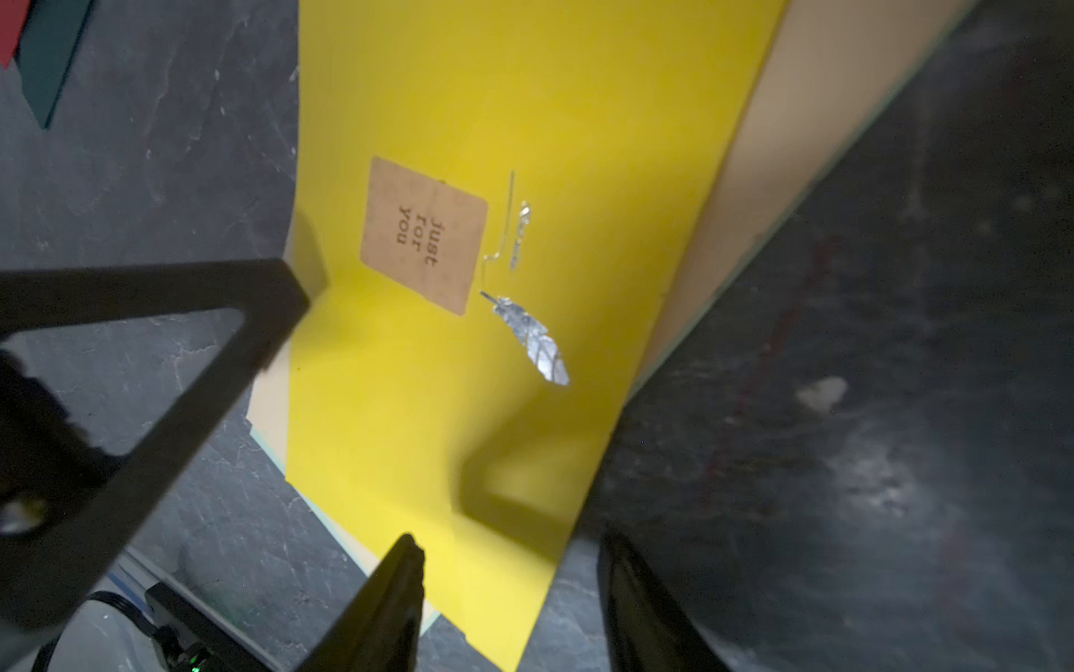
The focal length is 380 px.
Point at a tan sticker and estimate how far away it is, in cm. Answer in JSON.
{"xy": [423, 218], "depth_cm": 9.5}
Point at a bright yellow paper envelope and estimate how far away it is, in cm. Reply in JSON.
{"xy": [587, 96], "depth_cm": 7.1}
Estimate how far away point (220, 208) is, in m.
0.138
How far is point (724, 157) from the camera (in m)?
0.065
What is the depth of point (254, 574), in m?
0.206
